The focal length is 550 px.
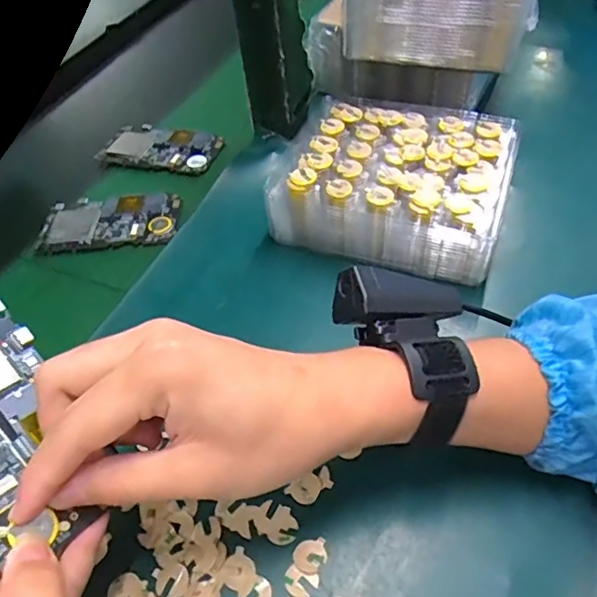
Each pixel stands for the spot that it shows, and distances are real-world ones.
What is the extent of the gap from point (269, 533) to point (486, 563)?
117 mm

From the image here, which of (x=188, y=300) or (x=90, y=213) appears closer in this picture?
(x=188, y=300)

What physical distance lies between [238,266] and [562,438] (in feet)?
0.867

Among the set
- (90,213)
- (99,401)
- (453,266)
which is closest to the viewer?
(99,401)

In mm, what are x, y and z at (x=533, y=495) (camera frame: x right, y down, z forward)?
(134, 112, 311)

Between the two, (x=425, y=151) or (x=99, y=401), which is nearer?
(x=99, y=401)

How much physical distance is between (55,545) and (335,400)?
13.9cm

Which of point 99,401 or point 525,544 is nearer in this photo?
point 99,401

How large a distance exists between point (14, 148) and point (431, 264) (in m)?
0.906

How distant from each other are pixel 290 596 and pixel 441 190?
280 mm

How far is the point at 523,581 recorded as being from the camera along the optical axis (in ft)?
0.930

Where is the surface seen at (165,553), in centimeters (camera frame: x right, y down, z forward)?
(-7.3, 14.0, 29.9)

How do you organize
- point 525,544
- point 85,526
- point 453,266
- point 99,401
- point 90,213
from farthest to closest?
point 90,213 → point 453,266 → point 525,544 → point 85,526 → point 99,401

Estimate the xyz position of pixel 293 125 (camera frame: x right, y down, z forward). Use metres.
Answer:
(-0.005, -0.164, 0.518)

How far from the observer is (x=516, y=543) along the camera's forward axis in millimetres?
296

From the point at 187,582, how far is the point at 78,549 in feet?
0.225

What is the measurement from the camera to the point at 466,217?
0.380m

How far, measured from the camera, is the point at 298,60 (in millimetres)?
490

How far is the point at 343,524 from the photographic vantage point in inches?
12.01

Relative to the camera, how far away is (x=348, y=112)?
1.522ft

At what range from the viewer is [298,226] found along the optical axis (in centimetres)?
42.7

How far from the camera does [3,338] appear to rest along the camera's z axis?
0.274 metres

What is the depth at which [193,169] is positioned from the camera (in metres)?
0.541
